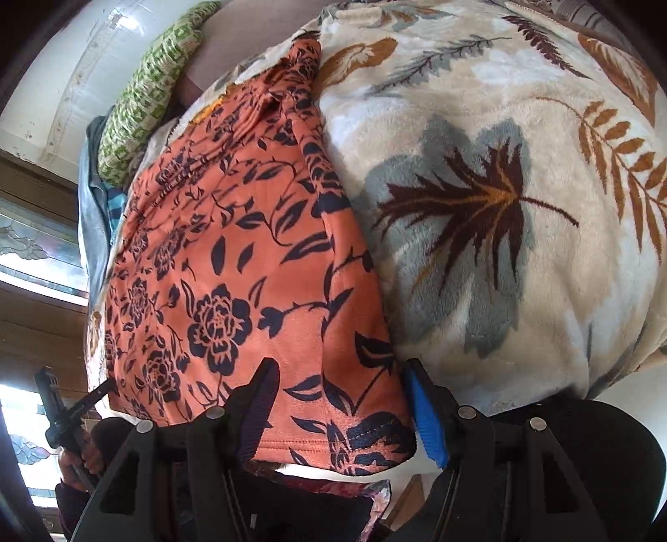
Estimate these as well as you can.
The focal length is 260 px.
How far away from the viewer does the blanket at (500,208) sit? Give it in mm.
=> 115 millimetres
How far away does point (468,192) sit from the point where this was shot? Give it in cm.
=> 12.2 centimetres
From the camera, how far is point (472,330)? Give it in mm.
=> 109 millimetres
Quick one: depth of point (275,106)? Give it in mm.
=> 227 millimetres
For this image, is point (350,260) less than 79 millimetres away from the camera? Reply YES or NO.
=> NO
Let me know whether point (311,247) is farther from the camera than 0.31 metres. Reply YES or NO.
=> NO
